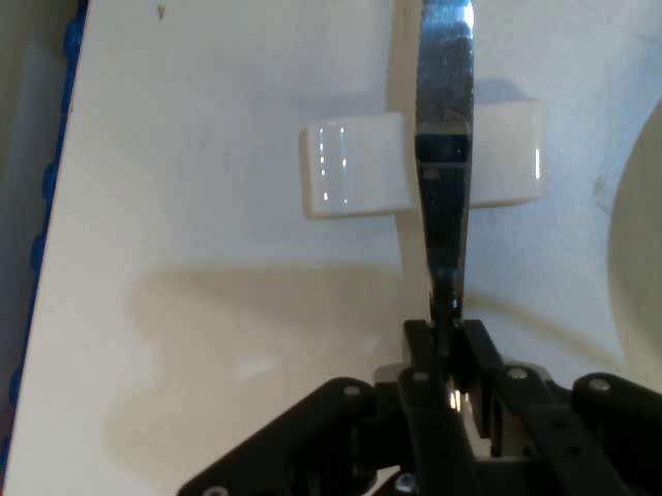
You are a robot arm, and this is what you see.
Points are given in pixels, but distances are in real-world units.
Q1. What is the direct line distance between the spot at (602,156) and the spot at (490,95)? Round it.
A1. 0.04 meters

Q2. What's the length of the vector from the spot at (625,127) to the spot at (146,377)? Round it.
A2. 0.18 meters

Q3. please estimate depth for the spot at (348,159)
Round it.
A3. 0.20 meters

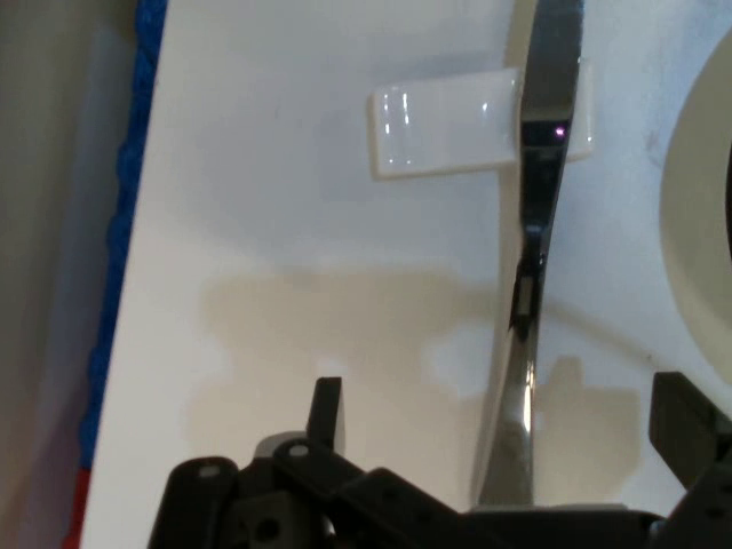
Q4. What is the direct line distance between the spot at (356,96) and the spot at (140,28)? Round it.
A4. 0.27 meters

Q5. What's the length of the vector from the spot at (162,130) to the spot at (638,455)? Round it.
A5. 0.21 meters

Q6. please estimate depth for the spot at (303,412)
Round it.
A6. 0.27 meters

